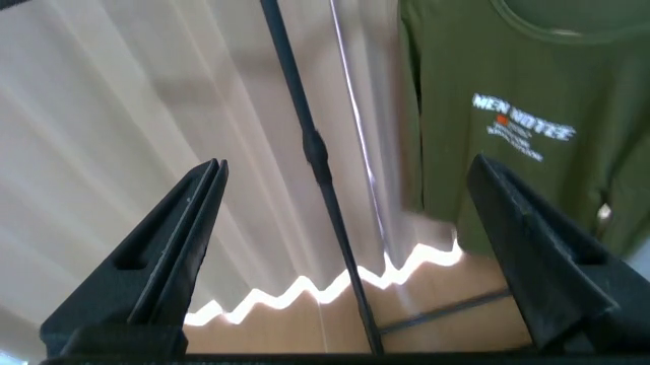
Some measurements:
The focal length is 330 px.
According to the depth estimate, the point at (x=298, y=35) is 60.2 cm from the camera.
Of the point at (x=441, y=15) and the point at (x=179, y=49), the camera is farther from the point at (x=179, y=49).
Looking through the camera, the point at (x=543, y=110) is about 40.3 cm away.
